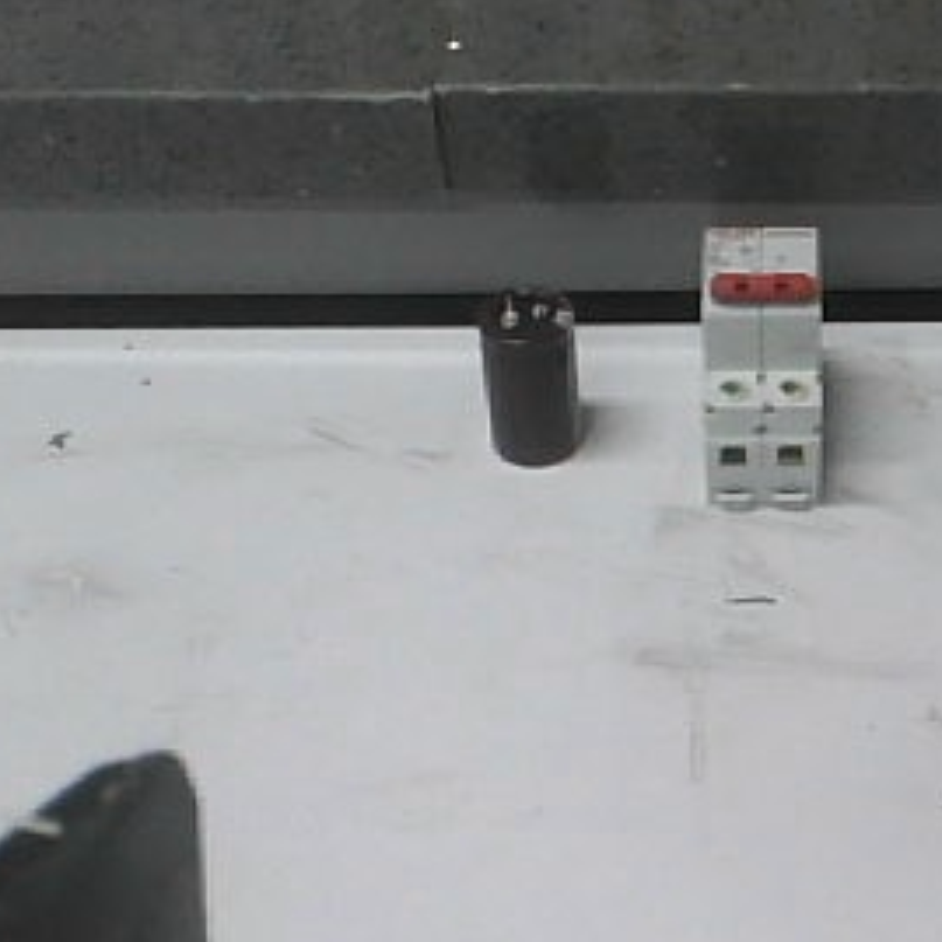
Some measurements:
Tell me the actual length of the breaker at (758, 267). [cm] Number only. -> 8.4
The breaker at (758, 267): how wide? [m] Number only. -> 0.035
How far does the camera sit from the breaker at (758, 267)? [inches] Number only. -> 20.1
